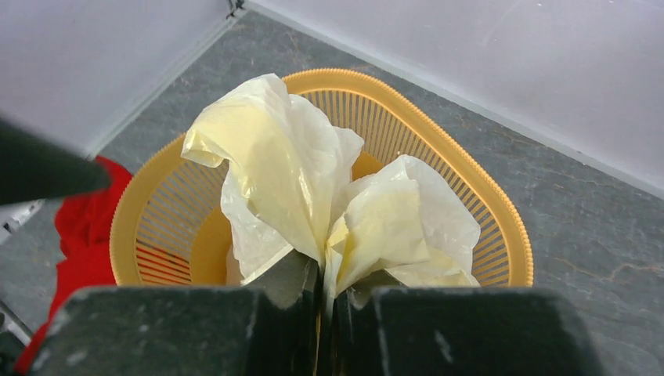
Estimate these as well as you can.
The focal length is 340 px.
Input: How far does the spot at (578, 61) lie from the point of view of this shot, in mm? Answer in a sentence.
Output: From where the picture was taken, the spot at (578, 61) is about 473 mm away.
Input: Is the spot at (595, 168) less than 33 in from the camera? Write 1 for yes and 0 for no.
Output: 1
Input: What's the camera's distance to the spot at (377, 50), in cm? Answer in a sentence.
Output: The camera sees the spot at (377, 50) at a depth of 67.0 cm.
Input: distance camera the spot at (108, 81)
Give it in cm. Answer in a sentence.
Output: The camera is separated from the spot at (108, 81) by 65.2 cm.
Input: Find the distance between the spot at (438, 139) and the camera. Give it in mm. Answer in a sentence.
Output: The range from the camera to the spot at (438, 139) is 255 mm.
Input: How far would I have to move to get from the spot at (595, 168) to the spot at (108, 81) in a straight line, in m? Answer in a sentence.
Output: The direct distance between the spot at (595, 168) and the spot at (108, 81) works out to 0.895 m.
